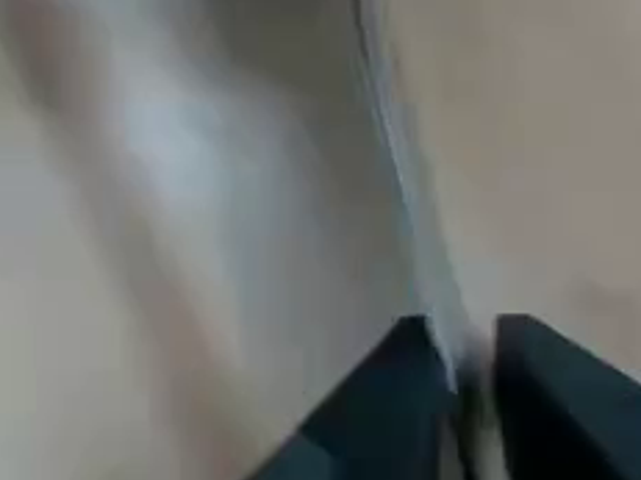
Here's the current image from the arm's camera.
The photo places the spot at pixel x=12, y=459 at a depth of 12.3 cm.
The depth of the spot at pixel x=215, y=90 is 12.8 cm.
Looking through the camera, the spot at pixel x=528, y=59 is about 11.8 cm away.
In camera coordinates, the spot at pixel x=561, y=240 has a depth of 11.3 cm.
